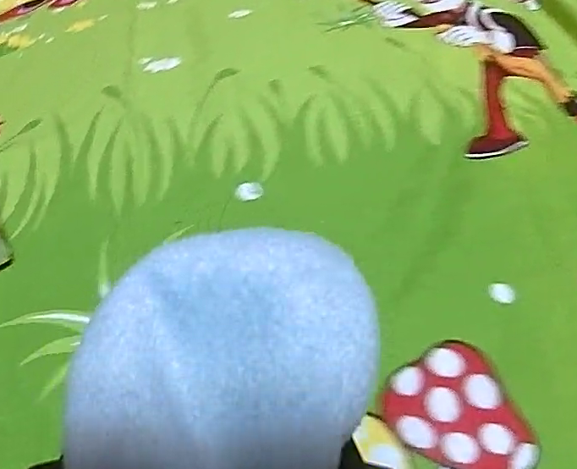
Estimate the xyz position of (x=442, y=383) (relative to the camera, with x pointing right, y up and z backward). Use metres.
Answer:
(0.058, -0.053, -0.182)

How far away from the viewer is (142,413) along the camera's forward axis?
0.09m

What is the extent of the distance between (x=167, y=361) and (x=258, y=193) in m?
0.15

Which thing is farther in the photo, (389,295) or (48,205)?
(48,205)

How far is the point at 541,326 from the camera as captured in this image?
7.66 inches

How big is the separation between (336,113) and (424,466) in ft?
0.59

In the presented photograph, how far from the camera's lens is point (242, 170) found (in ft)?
0.81

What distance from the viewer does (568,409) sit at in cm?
17.3

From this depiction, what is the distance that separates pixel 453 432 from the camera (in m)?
0.17

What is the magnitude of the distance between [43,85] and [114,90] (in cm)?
5.7

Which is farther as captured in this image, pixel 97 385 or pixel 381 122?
pixel 381 122

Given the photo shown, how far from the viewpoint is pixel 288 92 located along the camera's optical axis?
0.28 m

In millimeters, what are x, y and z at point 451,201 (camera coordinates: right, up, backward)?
(75, 16, -233)

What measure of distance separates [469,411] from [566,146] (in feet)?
0.54

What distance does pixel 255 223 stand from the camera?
0.23m

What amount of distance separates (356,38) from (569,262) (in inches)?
7.48

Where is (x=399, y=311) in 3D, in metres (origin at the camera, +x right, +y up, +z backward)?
(0.044, -0.029, -0.200)

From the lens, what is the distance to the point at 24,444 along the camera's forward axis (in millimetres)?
168

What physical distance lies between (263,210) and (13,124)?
6.77 inches

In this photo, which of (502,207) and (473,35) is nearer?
(502,207)

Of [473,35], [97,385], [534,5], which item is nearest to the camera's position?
[97,385]

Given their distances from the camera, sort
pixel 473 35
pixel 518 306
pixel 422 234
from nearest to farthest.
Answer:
pixel 518 306 < pixel 422 234 < pixel 473 35

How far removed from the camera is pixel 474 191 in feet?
0.78
